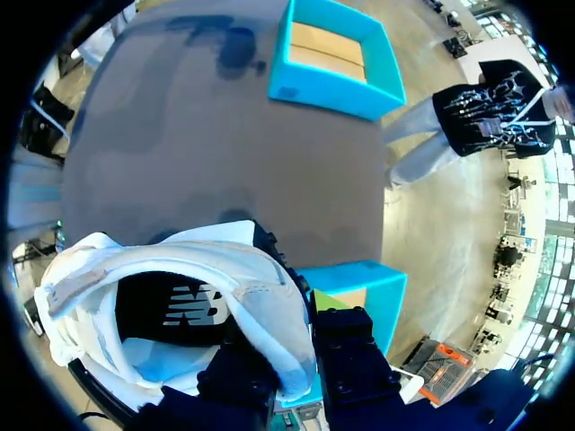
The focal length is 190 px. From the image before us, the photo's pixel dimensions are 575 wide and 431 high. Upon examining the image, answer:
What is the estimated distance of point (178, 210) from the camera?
1.106ft

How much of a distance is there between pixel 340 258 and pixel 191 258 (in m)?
0.427

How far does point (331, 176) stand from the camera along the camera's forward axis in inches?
17.31

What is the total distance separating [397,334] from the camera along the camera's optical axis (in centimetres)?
180.7

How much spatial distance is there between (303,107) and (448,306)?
3.671 m

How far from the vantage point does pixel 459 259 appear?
2.191 m

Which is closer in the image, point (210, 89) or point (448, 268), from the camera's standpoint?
point (210, 89)

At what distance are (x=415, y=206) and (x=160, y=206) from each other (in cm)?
196.4

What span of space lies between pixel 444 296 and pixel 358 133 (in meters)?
3.044

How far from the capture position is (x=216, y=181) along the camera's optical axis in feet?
1.177

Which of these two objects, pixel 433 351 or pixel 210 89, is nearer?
pixel 210 89

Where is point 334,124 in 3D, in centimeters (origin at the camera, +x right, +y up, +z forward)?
(8.8, 24.5, 43.0)

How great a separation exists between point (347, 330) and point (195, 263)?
0.076 m

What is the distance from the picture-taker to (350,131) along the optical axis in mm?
447

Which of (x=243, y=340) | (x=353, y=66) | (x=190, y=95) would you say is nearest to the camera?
(x=243, y=340)

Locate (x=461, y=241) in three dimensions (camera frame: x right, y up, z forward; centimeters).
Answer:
(250.7, -31.5, 214.0)

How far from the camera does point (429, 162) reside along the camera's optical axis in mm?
823

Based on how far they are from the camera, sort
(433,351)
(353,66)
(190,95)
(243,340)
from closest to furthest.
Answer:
1. (243,340)
2. (190,95)
3. (353,66)
4. (433,351)

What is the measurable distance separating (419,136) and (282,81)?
75.67 inches

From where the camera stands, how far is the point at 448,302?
2.258 meters

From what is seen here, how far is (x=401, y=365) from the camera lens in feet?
6.698

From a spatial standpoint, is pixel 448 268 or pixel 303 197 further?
pixel 448 268

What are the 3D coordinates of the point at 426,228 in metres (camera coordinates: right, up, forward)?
(1.380, -0.084, 1.740)
